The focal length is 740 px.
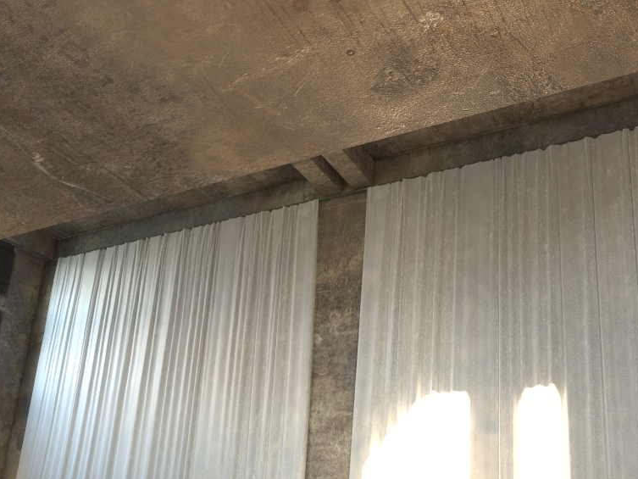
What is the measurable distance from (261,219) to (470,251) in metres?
4.76

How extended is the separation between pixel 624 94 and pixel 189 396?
31.6ft

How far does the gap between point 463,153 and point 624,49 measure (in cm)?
1039

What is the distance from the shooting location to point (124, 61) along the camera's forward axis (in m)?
4.36

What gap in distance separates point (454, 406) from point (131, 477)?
705cm

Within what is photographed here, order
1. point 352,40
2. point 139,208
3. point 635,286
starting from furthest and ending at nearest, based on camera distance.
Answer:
point 139,208 > point 635,286 > point 352,40

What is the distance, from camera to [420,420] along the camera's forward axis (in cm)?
1234

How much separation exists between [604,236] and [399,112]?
855 cm

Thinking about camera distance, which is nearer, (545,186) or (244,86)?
(244,86)

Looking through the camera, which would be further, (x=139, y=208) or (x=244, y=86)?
(x=139, y=208)

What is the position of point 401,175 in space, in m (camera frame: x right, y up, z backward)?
(1.58, 1.22, -14.87)

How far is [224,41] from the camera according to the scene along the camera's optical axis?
164 inches

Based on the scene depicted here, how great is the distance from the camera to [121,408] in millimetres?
15750

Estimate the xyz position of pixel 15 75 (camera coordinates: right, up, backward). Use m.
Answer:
(-1.81, 0.97, -4.53)

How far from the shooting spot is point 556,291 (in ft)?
40.0

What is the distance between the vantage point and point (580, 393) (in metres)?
11.3

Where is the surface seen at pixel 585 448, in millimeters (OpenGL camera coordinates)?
(3929, -3072, -10872)

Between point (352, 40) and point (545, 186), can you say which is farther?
point (545, 186)

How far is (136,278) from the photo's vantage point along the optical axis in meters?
17.1

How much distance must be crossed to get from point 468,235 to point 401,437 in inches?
147

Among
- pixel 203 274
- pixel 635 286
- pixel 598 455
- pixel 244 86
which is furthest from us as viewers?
pixel 203 274

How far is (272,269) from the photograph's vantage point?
15.3m

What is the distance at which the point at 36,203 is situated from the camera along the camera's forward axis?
5947 mm
